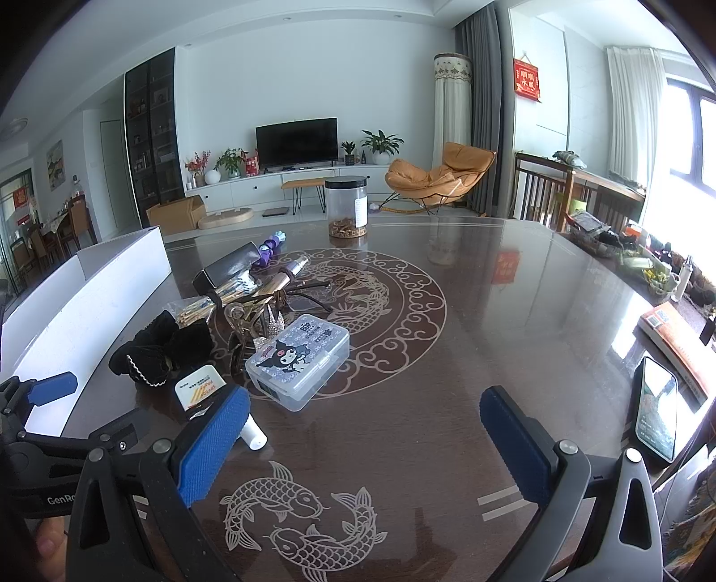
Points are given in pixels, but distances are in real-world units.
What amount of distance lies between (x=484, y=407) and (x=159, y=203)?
3816 mm

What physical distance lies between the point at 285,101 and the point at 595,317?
10.515 ft

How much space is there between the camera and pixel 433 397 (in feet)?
0.777

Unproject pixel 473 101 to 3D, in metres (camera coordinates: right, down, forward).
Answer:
(1.138, -2.119, 2.070)

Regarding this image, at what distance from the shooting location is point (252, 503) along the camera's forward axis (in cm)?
15.3

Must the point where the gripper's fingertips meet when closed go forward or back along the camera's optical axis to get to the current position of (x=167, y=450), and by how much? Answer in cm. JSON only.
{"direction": "back", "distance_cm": 7.1}

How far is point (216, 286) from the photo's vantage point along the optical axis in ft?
1.132

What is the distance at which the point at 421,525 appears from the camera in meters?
0.142

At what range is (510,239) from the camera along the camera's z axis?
568 mm

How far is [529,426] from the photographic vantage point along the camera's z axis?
0.073 m

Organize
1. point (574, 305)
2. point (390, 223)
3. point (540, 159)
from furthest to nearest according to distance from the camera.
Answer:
1. point (540, 159)
2. point (390, 223)
3. point (574, 305)

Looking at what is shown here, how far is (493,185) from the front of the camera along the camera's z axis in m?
2.287

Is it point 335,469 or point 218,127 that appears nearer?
point 335,469

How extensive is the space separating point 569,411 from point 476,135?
9.541 ft

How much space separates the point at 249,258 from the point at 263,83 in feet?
10.016

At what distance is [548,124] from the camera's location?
1.786 meters

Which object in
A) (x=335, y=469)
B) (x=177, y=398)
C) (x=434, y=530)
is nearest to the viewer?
(x=434, y=530)

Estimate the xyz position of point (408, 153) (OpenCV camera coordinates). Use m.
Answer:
(0.517, -1.730, 2.722)

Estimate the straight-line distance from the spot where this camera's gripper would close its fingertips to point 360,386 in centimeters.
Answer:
12.6

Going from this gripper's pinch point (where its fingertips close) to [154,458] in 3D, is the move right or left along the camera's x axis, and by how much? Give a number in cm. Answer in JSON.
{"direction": "left", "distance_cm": 6.1}

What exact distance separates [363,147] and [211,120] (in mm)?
1805

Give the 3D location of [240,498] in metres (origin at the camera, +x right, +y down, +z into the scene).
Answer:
(-0.092, 0.142, 0.155)

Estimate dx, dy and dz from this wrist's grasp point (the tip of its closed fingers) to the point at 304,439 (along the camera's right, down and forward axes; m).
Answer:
(-0.048, 0.071, 0.074)

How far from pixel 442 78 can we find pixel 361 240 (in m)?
2.840

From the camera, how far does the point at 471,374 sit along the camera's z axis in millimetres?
256

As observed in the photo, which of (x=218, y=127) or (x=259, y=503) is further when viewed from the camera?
(x=218, y=127)

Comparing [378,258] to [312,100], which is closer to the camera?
[378,258]
